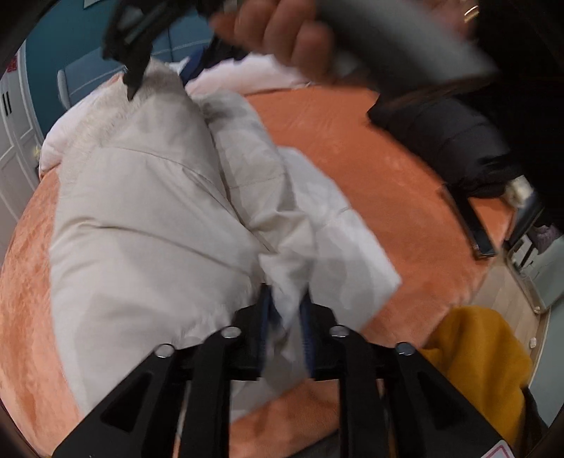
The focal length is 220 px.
The photo places the surface at [253, 418] at a depth of 0.15 meters.
The camera depth at the surface at [182, 249] is 0.11 meters.
The surface at [396, 267] has a depth from the camera of 0.24 meters.
The photo places the surface at [296, 100] at a depth of 0.66 meters.
In this image, the depth of the surface at [367, 212] is roughly 0.30 meters.
